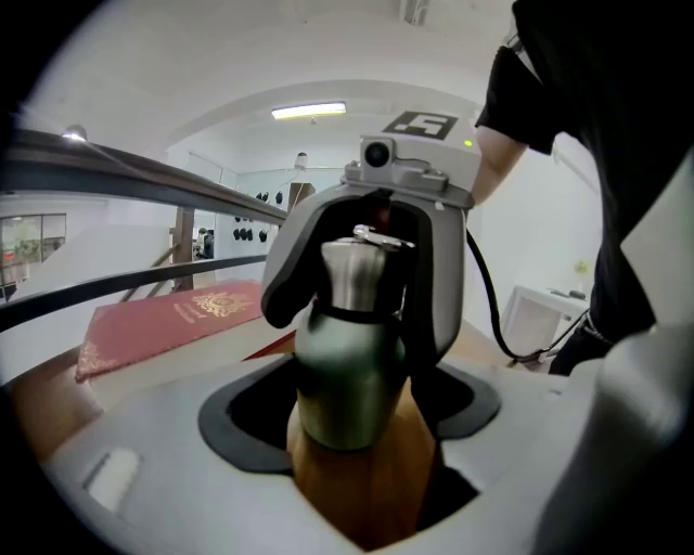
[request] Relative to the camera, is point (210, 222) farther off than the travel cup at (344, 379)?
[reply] yes
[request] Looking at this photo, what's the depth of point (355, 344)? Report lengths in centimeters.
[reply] 7.8 cm
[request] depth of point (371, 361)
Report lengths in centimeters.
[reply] 7.8 cm
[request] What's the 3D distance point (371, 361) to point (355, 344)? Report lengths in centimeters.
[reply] 1.3 cm
